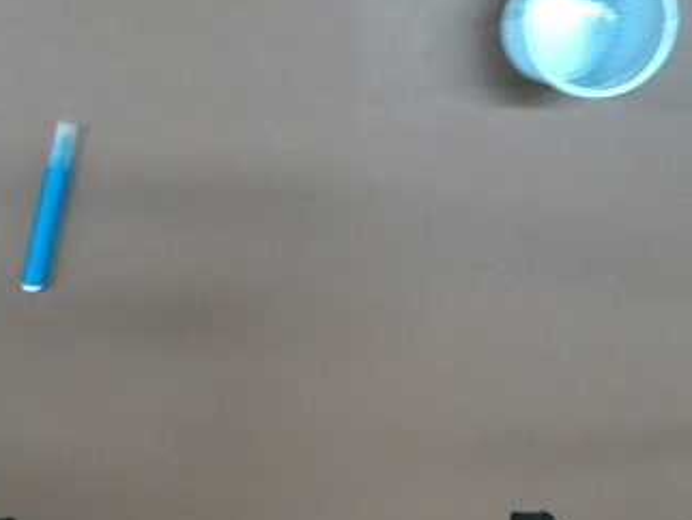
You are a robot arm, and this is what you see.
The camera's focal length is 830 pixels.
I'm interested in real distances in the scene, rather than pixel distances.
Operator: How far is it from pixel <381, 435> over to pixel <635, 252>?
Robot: around 23.8 centimetres
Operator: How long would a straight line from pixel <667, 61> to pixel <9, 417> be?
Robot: around 56.9 centimetres
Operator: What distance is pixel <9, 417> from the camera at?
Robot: around 66.0 centimetres
